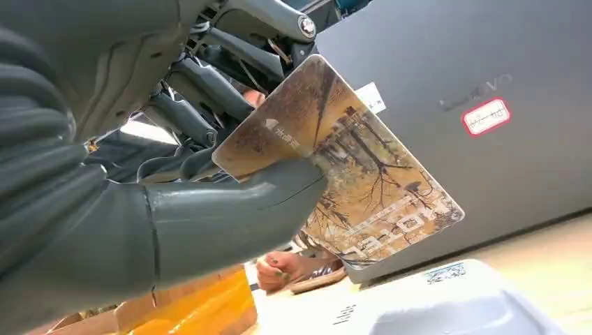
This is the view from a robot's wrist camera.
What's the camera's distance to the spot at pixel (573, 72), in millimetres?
242
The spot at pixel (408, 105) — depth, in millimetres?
283
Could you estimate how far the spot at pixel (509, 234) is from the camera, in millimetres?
264
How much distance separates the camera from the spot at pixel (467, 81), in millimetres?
266
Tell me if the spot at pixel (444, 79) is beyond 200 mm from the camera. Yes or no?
Yes
